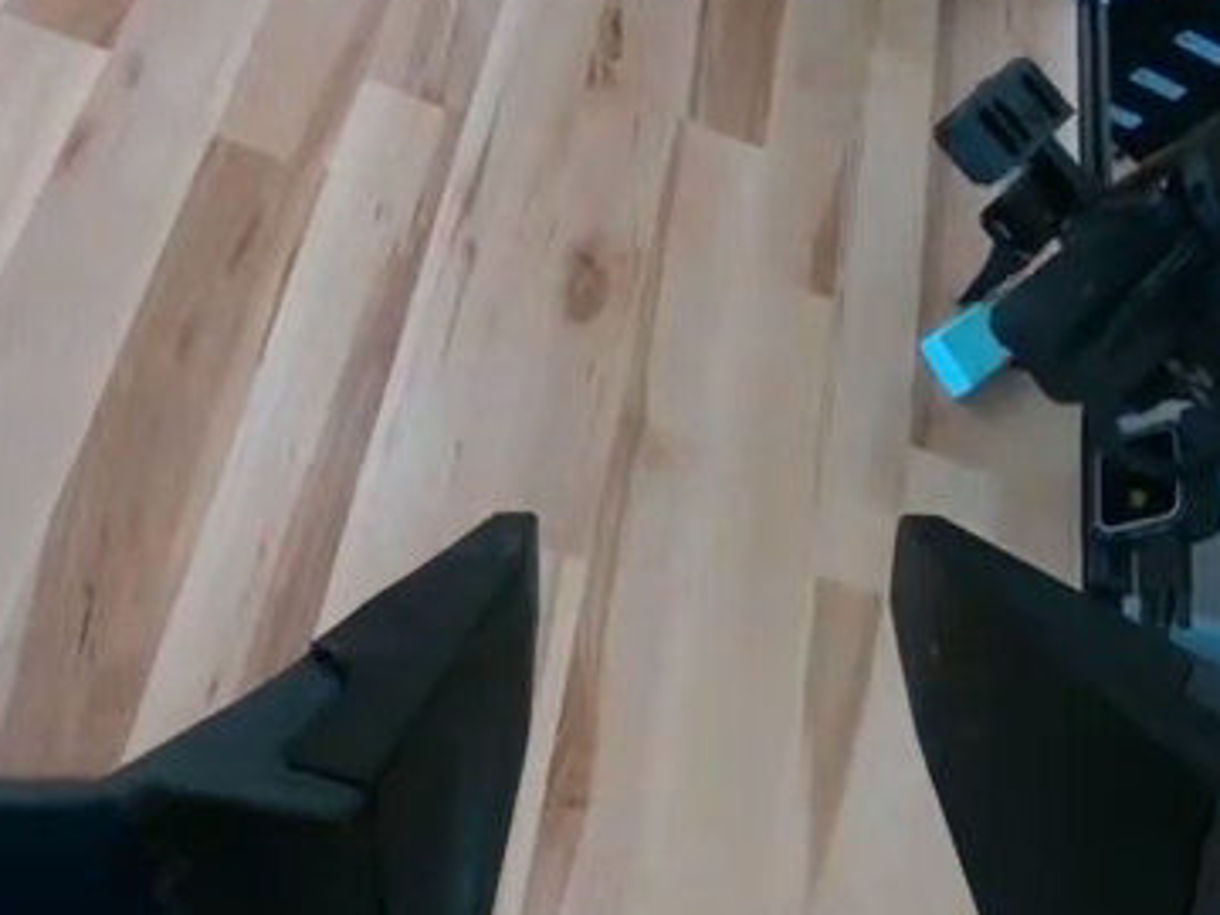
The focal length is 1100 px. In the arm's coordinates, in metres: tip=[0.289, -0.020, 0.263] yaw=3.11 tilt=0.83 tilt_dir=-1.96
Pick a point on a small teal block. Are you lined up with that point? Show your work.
Small teal block: at (960, 350)
Where the gripper would land if lowered vertically: (349, 770)
Offset right in the picture ≈ 0.249 m
Offset up in the picture ≈ 0.186 m
Picture right, in the arm's axes = (cos(yaw), sin(yaw)) = (cos(3.11), sin(3.11)) = (-1.000, 0.032)
Picture up, in the arm's axes = (-sin(yaw), cos(yaw)) = (-0.032, -1.000)
Move = offset right × picture right + offset up × picture up = 0.249 × (-1.000, 0.032) + 0.186 × (-0.032, -1.000) = (-0.255, -0.178) m
Goal = tip + move = (0.289, -0.020) + (-0.255, -0.178) = (0.034, -0.198) m
Length of the move = √((-0.255)² + (-0.178)²) = 0.311 m
Lined up (within 0.02 m)? 0.311 ≥ 0.02, so no
